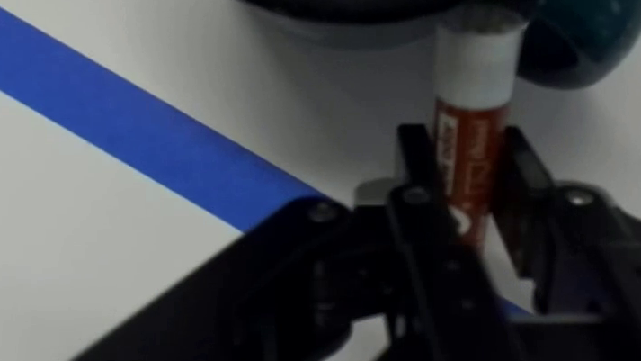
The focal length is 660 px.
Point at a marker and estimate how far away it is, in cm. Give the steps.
Location: (482, 29)
Edge pixels: (435, 118), (503, 131)
Span in pixels = sqrt((503 - 435)^2 + (131 - 118)^2) = 69 px
Physical span ≈ 1.6 cm
Distance from the camera = focal length * physical span / span in pixels = 660 * 1.6 / 69 = 15.3 cm
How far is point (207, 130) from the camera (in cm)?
21.7
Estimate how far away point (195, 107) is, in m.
0.217
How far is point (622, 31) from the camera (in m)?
0.152
